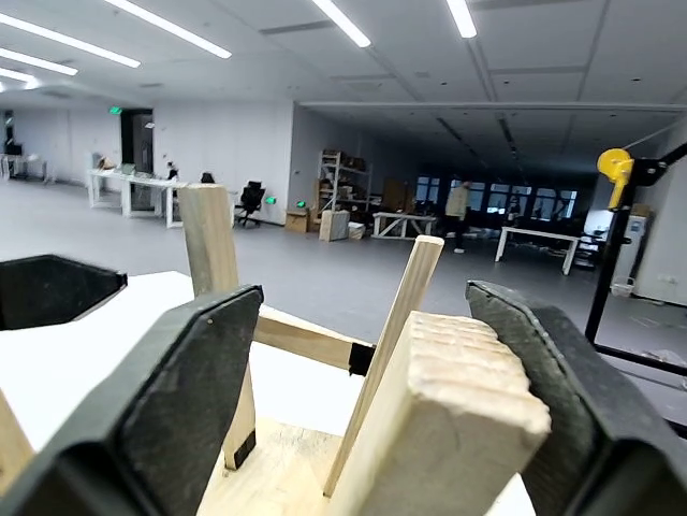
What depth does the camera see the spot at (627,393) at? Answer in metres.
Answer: 0.054
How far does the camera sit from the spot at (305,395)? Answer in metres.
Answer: 0.409
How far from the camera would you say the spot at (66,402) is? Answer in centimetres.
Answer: 35.0
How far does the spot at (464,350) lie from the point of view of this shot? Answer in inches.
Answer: 2.9
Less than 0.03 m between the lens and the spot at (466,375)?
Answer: Nope.
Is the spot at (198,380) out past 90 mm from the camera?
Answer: Nope.
